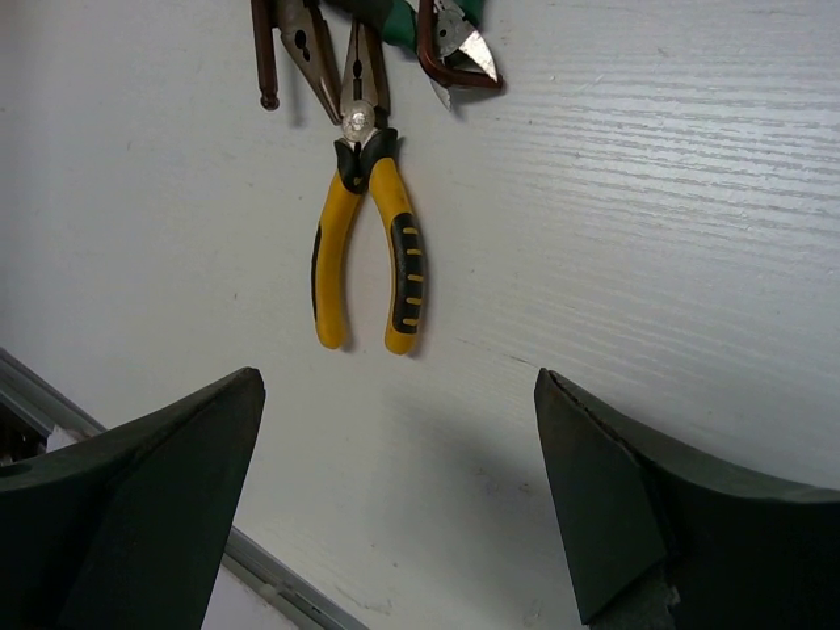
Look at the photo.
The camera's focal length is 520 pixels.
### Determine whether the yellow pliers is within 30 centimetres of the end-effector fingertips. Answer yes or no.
Yes.

